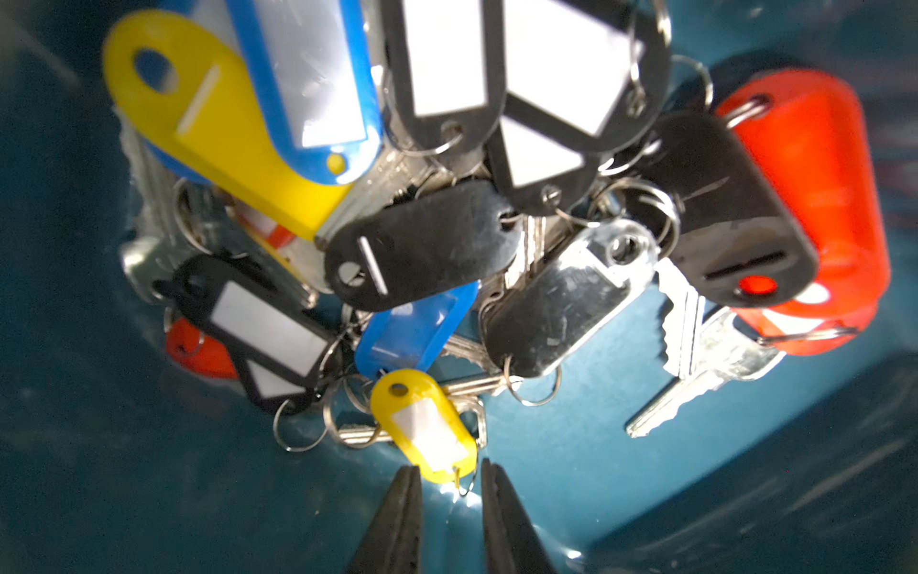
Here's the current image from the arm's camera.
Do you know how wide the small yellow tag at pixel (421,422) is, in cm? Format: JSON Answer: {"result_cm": 2.4}
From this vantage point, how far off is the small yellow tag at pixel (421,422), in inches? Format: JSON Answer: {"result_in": 4.0}
